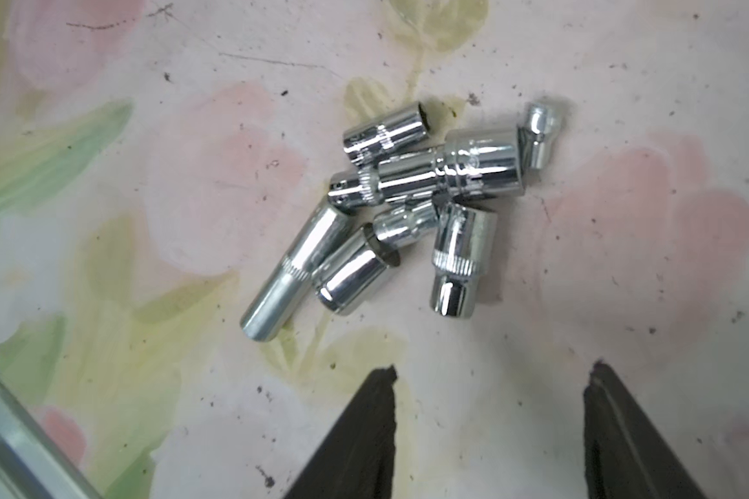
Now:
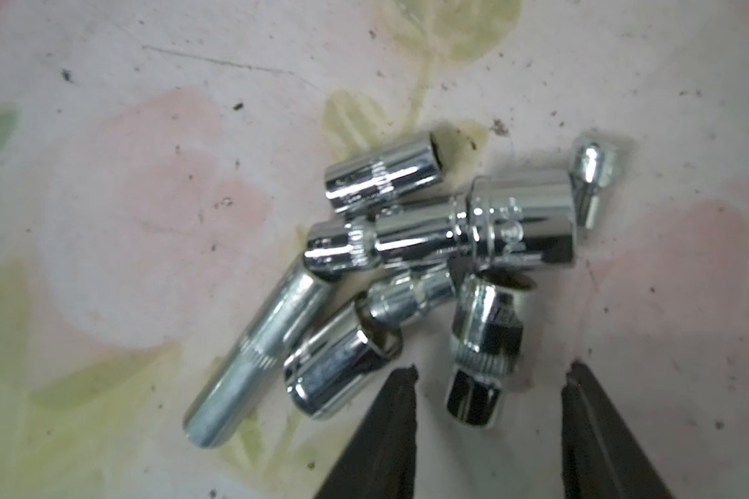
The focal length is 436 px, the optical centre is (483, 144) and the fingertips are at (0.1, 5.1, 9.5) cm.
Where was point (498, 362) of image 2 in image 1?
[470, 263]
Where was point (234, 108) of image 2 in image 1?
[281, 94]
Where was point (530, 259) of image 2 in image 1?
[487, 186]
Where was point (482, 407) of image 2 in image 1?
[458, 300]
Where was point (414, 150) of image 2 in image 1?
[406, 114]
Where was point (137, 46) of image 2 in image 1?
[215, 54]
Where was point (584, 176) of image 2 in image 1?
[531, 127]
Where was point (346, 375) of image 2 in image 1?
[359, 279]
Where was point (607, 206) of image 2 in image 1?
[555, 155]
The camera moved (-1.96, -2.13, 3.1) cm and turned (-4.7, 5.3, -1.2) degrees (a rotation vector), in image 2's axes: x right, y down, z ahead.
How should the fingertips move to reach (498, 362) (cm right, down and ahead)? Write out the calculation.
Match in image 1: (470, 263)
Lens distortion: small
Without the rotation = (470, 263) rotated by (4.7, -5.3, 1.2) degrees = (428, 225)
Parallax in y = 225 - 362 = -137 px
Pixels from centre = 225 - 144 = 81 px
Depth = (focal length × move down - pixels from centre × move ahead) / parallax = (436 × (-2.13) - 81 × 3.1) / (-137) = (-928.68 - 251.1) / (-137) = -1179.78 / (-137) = 8.6 cm
Right of the camera ≈ 0.3 cm
Down from the camera ≈ 4.0 cm
From the fingertips = (right, down, depth) - fingertips = (0.3, 4.0, 8.6) - (0.1, 5.1, 9.5) = (0.2, -1.1, -0.9) cm
Would the fingertips close on that exact spot? maybe
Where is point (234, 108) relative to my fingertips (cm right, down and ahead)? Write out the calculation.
Match in image 1: (281, 94)
Lens distortion: small
Without the rotation = (281, 94) rotated by (4.7, -5.3, 1.2) degrees = (228, 49)
Parallax in y = 49 - 108 = -59 px
Pixels from centre = 49 - 144 = -95 px
Depth = (focal length × move down - pixels from centre × move ahead) / parallax = (436 × (-2.13) - (-95) × 3.1) / (-59) = (-928.68 - (-294.5)) / (-59) = -634.18 / (-59) = 10.7 cm
Right of the camera = (x - centre x) × depth / focal length = (234 - 483) × 10.7 / 436 = -6.1 cm
Down from the camera = (y - centre y) × depth / focal length = (108 - 144) × 10.7 / 436 = -0.9 cm
From the fingertips = (right, down, depth) - fingertips = (-6.1, -0.9, 10.7) - (0.1, 5.1, 9.5) = (-6.2, -6.0, 1.2) cm
Would the fingertips close on that exact spot? no
